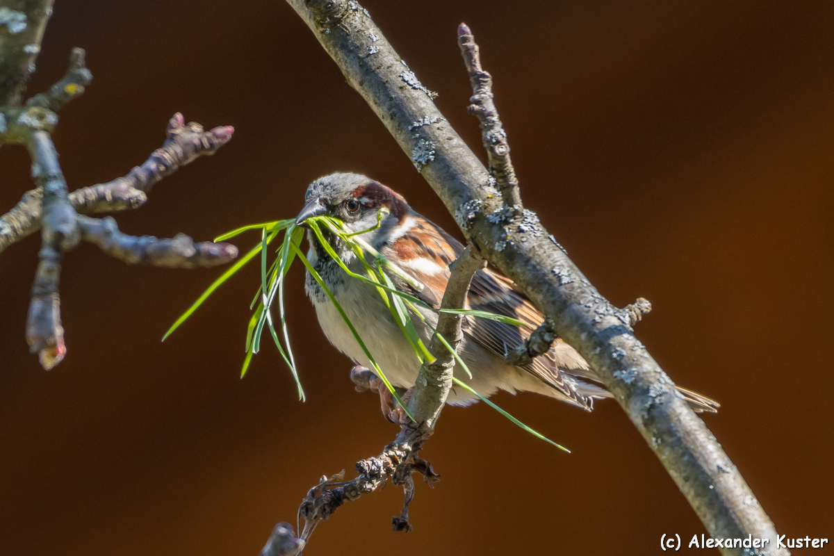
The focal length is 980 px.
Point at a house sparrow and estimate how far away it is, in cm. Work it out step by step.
Pixel: (432, 272)
Opposite edges: (299, 216), (712, 409)
Size in the image = √((712 − 299)² + (409 − 216)²) = 456 px
Actual size ≈ 15.6 cm
Distance from the camera = focal length × actual size / size in the image = 980 × 15.6 / 456 = 33.5 cm
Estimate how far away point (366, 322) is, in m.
0.315
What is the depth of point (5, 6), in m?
0.190
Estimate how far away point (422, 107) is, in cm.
23.0
